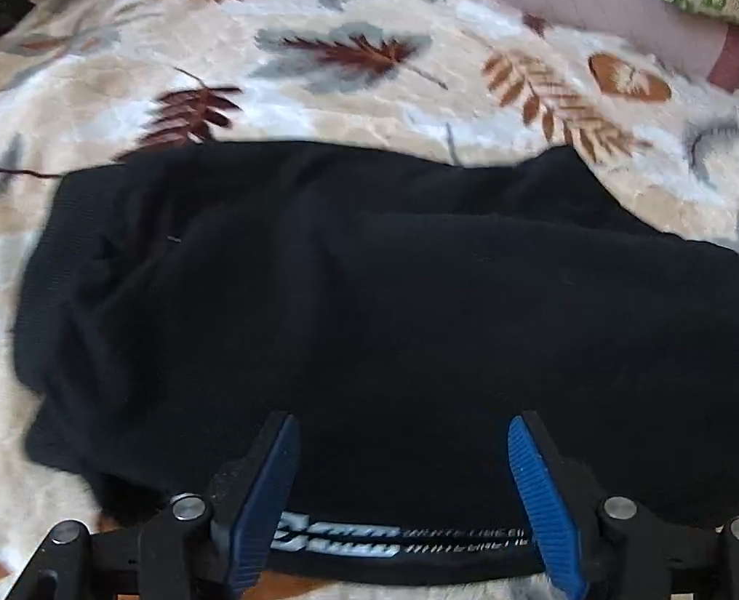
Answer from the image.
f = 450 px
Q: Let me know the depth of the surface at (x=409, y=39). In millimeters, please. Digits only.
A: 346
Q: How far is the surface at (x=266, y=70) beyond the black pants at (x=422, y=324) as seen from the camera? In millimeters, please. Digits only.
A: 104
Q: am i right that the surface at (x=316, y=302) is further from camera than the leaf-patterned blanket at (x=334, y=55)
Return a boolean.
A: false
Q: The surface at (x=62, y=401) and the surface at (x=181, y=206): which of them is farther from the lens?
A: surface at (x=181, y=206)
